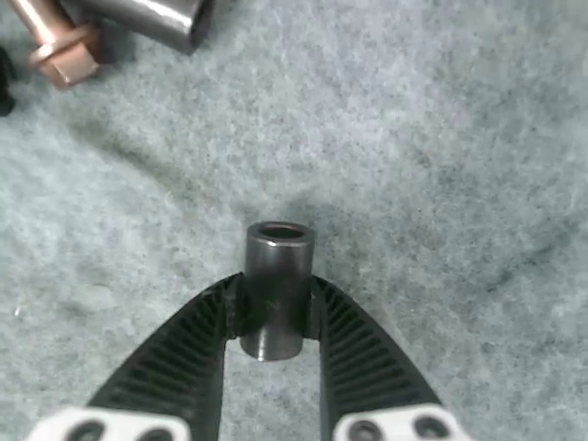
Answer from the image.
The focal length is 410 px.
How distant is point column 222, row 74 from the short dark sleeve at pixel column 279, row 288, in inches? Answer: 2.4
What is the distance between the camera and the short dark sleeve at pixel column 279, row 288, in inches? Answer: 4.3
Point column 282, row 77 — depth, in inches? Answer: 4.6
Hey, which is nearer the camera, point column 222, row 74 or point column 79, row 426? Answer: point column 79, row 426
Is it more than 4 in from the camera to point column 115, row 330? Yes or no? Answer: Yes
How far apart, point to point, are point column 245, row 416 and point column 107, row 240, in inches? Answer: 2.8
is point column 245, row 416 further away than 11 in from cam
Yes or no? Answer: No
